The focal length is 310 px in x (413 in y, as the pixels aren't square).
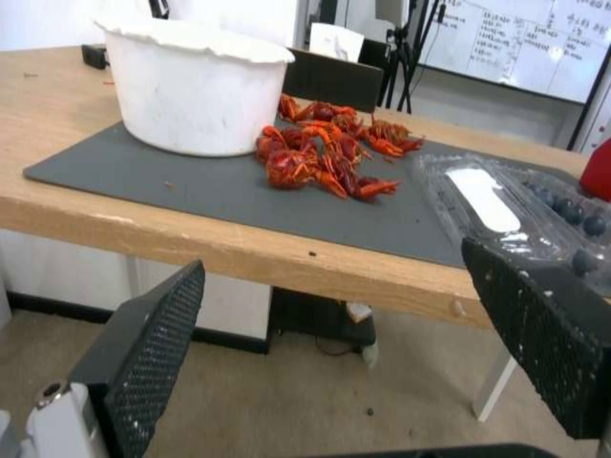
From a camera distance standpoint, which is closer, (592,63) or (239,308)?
(239,308)

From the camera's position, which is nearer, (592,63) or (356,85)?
(356,85)

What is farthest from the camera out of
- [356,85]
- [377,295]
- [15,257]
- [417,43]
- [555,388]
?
[417,43]

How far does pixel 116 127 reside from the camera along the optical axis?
1.370ft

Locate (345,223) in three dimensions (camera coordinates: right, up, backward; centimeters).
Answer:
(4.1, 0.5, -30.8)

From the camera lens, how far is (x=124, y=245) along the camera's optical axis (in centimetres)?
26.8

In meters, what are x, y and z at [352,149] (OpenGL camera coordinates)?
(0.063, 0.081, -0.413)

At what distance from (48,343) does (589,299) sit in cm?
144.7

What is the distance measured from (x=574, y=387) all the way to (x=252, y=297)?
3.540 ft

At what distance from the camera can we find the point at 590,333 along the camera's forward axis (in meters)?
0.066

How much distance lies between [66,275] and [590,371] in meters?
1.420

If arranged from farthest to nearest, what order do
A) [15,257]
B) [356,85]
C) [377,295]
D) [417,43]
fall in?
[417,43], [15,257], [356,85], [377,295]

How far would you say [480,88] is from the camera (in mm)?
2659

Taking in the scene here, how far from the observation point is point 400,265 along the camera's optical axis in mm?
272

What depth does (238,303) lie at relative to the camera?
1.121 meters

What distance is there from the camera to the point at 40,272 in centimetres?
112.4

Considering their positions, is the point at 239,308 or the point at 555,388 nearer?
the point at 555,388

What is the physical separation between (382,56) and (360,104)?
5.921ft

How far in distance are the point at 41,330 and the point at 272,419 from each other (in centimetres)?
89.2

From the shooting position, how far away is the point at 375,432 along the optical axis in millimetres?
1036

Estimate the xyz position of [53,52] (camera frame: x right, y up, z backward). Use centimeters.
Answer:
(-60.3, 32.1, -73.5)

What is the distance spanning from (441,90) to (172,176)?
2.861m

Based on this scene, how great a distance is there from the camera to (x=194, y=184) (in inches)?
12.81
